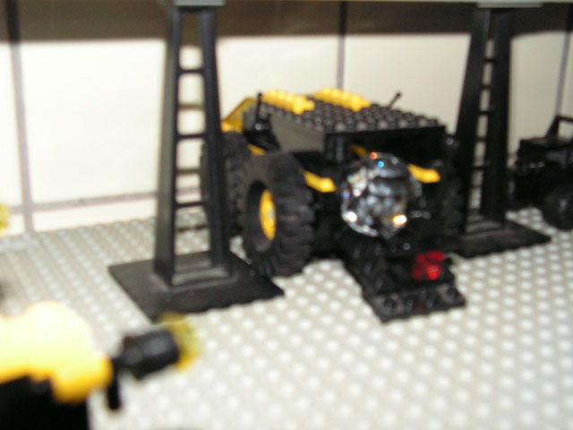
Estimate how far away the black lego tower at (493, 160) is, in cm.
31.0
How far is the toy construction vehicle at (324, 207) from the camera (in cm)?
28.9
